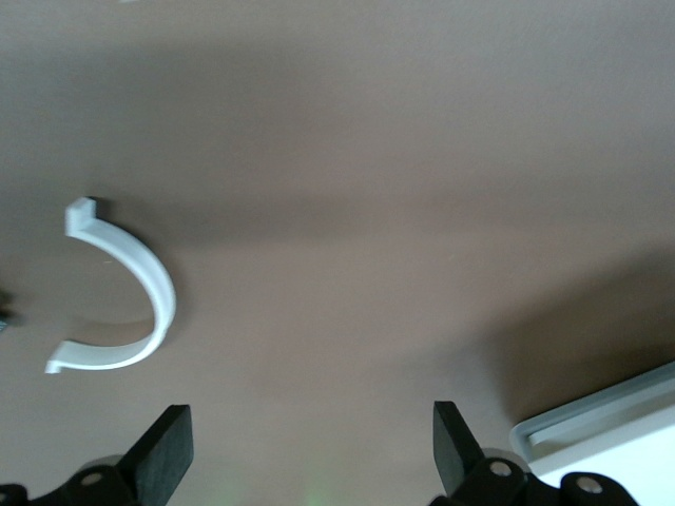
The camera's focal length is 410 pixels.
point [58, 102] depth (from camera) (inches) = 11.6
camera-to-point [452, 290] distance (inches) = 15.3
3D distance between point [102, 430] and point [357, 42] (inches) = 19.9
point [584, 294] depth value (inches) = 15.5
depth of point [102, 430] (inches) = 19.1
depth at point [357, 42] (inches) = 10.9
point [578, 96] z-depth (inches) = 11.8
